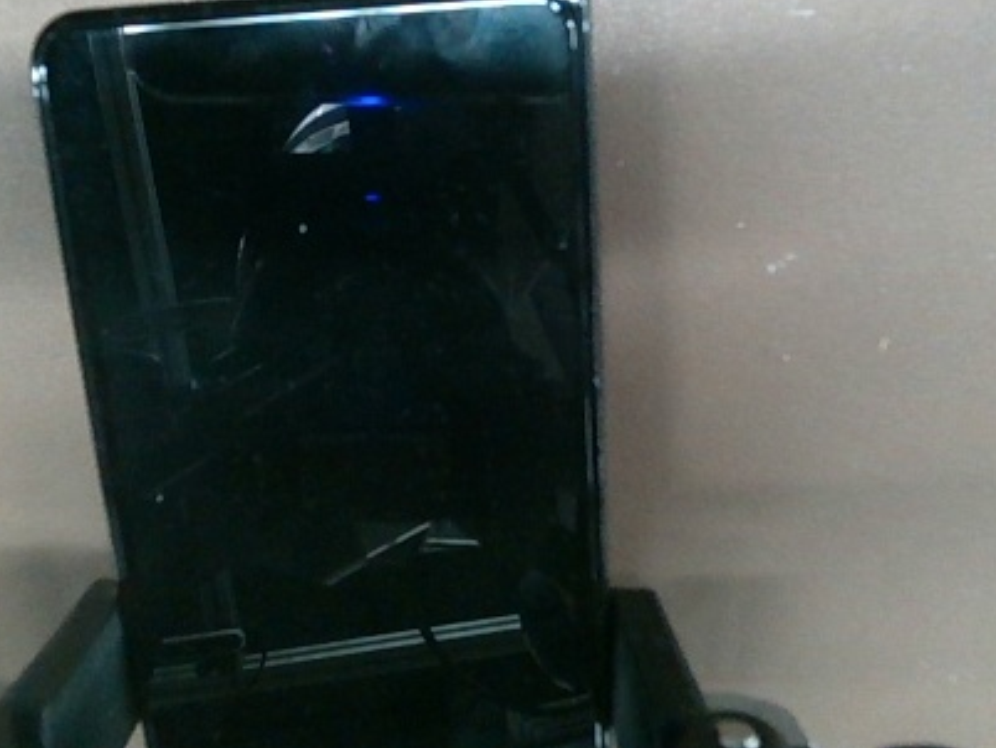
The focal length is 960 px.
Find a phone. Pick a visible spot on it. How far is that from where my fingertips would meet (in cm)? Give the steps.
Where the fingertips would meet: at (384, 622), depth ≈ 16.4 cm
Phone: at (328, 239), depth ≈ 12.5 cm
Forward = object depth − fingertip depth = 12.5 − 16.4 = -3.9 cm
Right of the fingertips ≈ -0.5 cm
Down from the fingertips ≈ -6.4 cm
Total distance = √(forward² + right² + down²) = √((-3.9)² + (-0.5)² + (-6.4)²) = 7.5 cm
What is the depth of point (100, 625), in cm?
13.8
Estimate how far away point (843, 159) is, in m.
0.136
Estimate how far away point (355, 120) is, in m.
0.121
